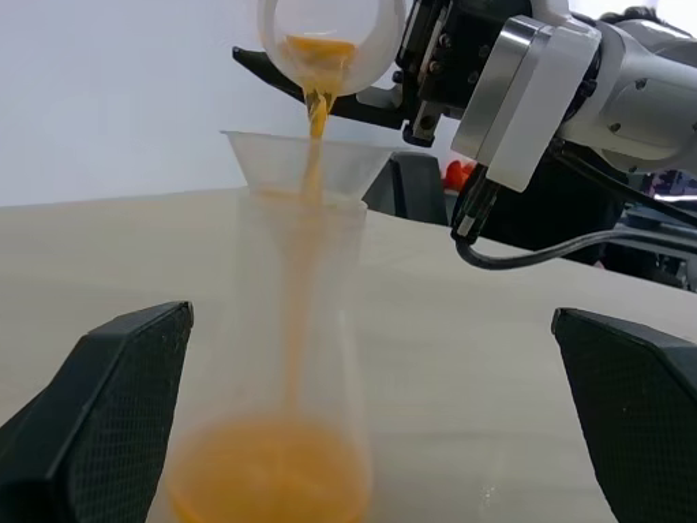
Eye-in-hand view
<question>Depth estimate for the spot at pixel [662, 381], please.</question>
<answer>Along the camera's viewing axis, the spot at pixel [662, 381] is 7.1 cm out.</answer>
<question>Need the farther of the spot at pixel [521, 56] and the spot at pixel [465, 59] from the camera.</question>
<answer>Between the spot at pixel [521, 56] and the spot at pixel [465, 59], the one lying at greater depth is the spot at pixel [465, 59].</answer>
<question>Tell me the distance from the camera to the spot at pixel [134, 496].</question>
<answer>The z-distance from the camera to the spot at pixel [134, 496] is 7.1 cm.</answer>
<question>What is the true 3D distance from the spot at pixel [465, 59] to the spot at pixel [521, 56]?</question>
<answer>Measured in 3D, the distance from the spot at pixel [465, 59] to the spot at pixel [521, 56] is 3.5 cm.</answer>
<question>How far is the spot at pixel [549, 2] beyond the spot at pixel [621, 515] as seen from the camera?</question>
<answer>Relative to the camera, the spot at pixel [549, 2] is deeper than the spot at pixel [621, 515] by 12.2 cm.</answer>
